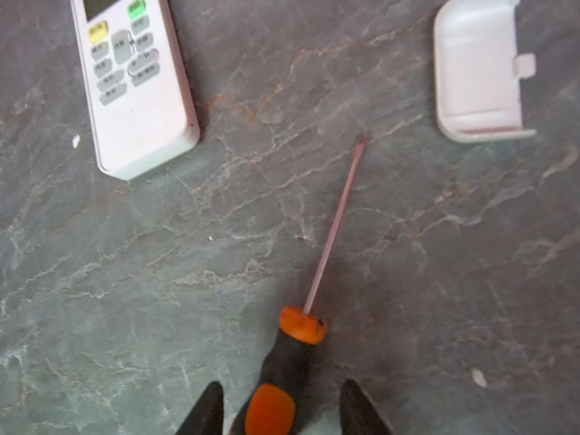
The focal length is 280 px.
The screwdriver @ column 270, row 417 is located 1cm from the end effector's fingertips.
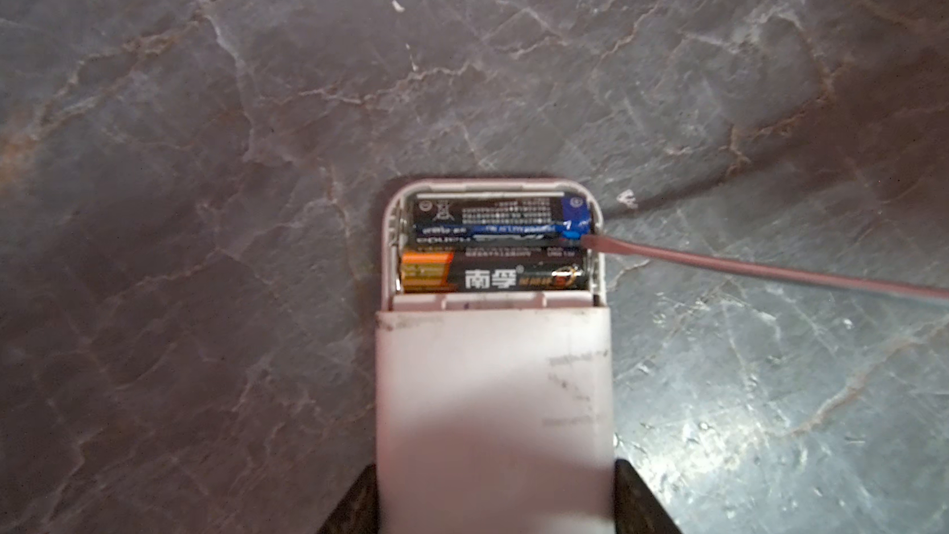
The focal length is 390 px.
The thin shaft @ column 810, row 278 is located 10cm from the end effector's fingertips.
